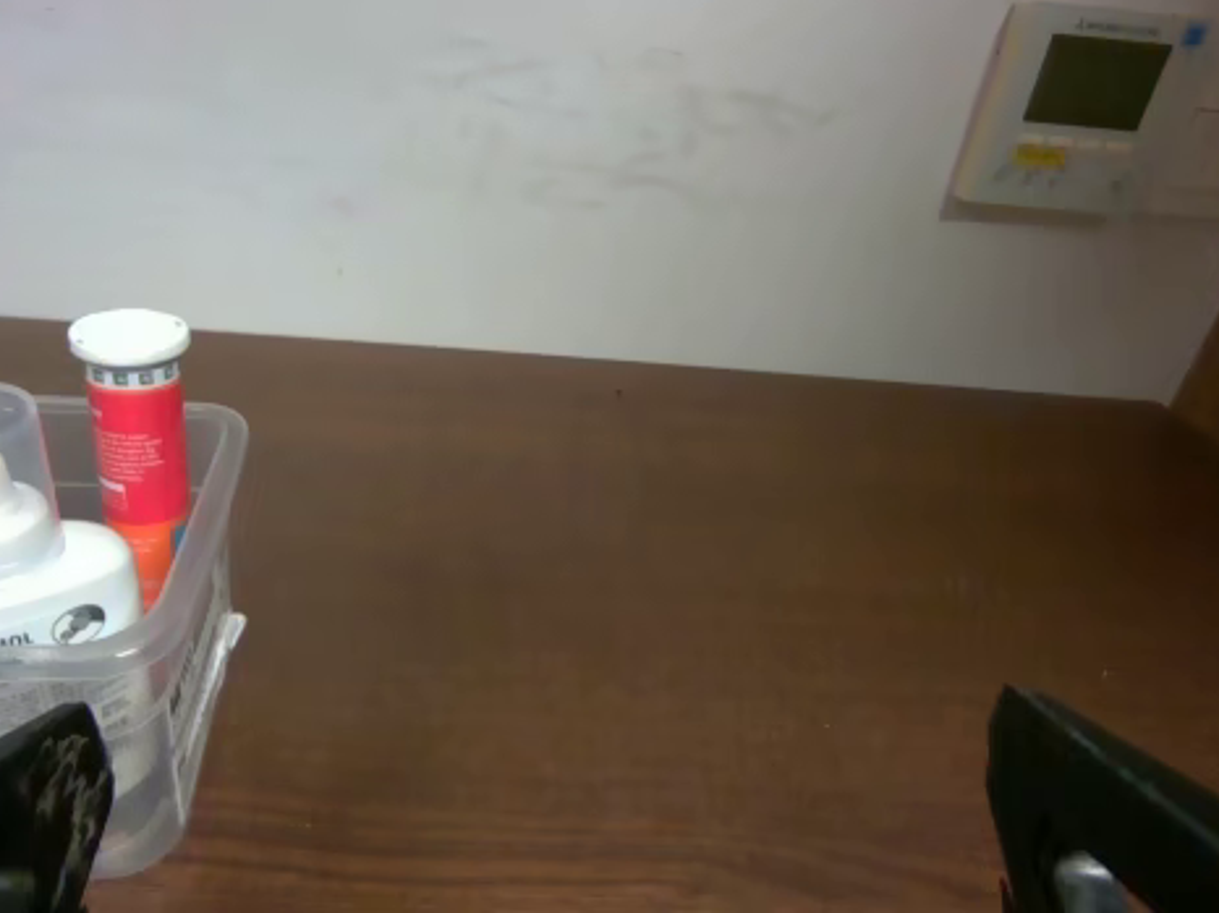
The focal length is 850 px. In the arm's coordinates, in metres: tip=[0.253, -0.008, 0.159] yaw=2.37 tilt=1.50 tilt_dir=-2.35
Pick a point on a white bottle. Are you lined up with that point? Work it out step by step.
White bottle: at (24, 576)
Where the gripper would land if lowered straight down: below the image
Offset right in the image ≈ -0.120 m
Offset up in the image ≈ 0.106 m
Image right, in the arm's axes = (cos(yaw), sin(yaw)) = (cos(2.37), sin(2.37)) = (-0.717, 0.697)
Image up, in the arm's axes = (-sin(yaw), cos(yaw)) = (-0.697, -0.717)
Move = offset right × image right + offset up × image up = -0.120 × (-0.717, 0.697) + 0.106 × (-0.697, -0.717) = (0.012, -0.160) m
Target = tip + move = (0.253, -0.008) + (0.012, -0.160) = (0.265, -0.168) m
Length of the move = √(0.012² + (-0.160)²) = 0.160 m
Lined up (within 0.02 m)? 0.160 ≥ 0.02, so no
